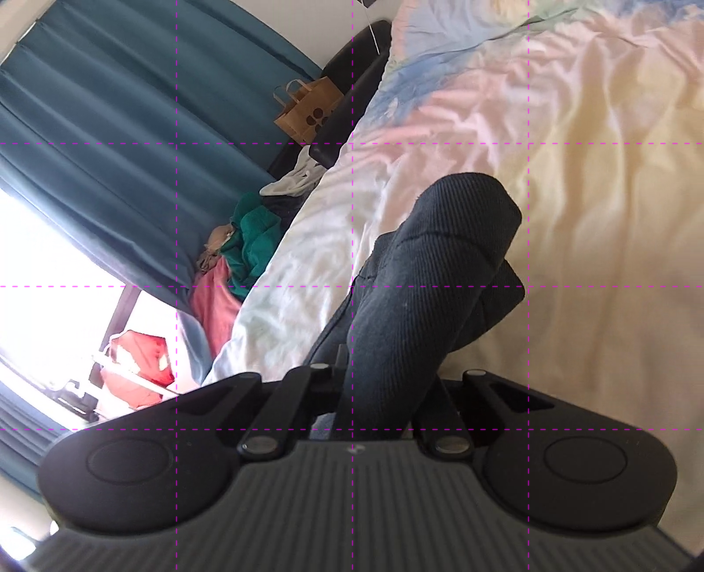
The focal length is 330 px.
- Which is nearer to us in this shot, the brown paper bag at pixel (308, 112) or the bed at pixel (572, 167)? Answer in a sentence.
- That would be the bed.
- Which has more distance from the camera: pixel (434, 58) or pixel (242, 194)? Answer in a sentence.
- I'd go with pixel (242, 194).
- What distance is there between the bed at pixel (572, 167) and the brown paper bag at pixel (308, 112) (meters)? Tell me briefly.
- About 1.35 meters, straight-line.
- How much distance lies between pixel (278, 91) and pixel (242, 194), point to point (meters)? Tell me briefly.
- Approximately 0.58 meters.
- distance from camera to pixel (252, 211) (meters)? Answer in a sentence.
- It's roughly 1.05 meters from the lens.
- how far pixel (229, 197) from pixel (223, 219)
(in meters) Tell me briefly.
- Straight line: 0.11 meters.
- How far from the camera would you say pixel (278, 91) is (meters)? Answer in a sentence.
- The depth is 1.48 meters.
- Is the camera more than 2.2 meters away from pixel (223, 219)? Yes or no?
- No
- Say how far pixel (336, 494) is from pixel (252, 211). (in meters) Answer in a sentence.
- That's roughly 1.09 meters.
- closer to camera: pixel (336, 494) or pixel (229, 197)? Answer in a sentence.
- Pixel (336, 494) sits closer.
